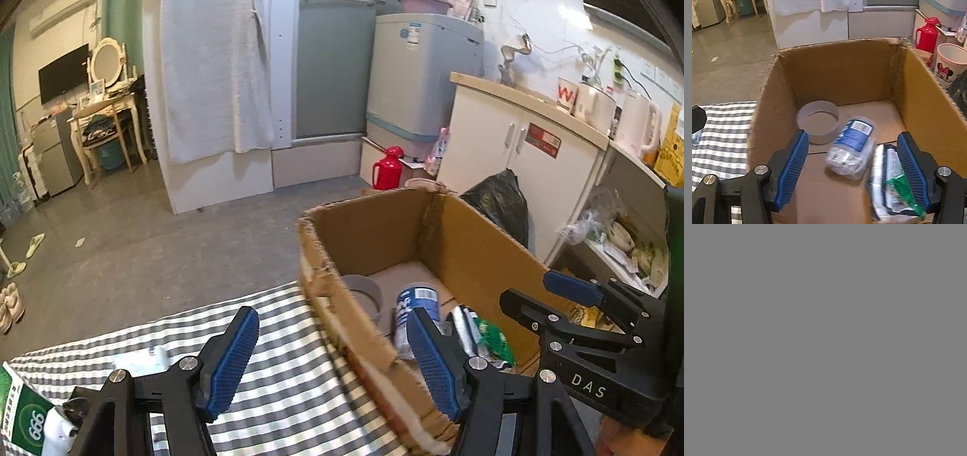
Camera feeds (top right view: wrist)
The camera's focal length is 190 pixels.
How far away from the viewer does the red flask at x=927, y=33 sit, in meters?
Close to 0.942 meters.

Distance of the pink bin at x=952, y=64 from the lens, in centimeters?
It's about 82.2 centimeters away.

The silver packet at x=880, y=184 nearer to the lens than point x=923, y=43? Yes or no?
Yes

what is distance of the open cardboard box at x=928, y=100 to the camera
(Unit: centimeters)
23.0 centimeters.

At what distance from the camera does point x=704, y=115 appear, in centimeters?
About 12.3 centimeters.

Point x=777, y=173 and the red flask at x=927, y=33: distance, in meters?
Looks like 1.164 meters.

